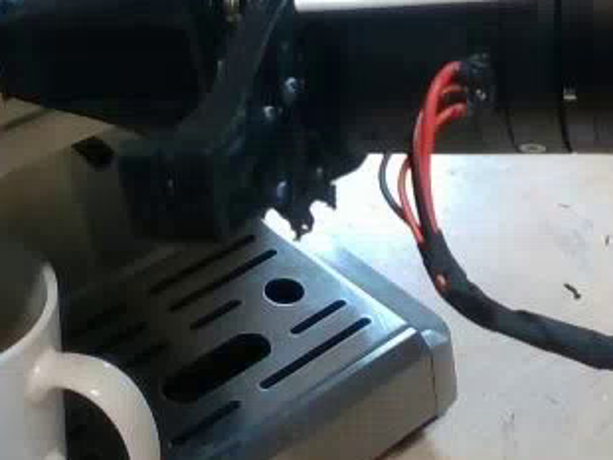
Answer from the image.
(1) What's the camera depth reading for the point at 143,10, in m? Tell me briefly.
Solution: 0.264 meters or so.
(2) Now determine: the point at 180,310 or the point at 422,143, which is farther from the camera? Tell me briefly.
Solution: It would be the point at 180,310.
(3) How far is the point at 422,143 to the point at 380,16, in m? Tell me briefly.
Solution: About 0.027 meters apart.
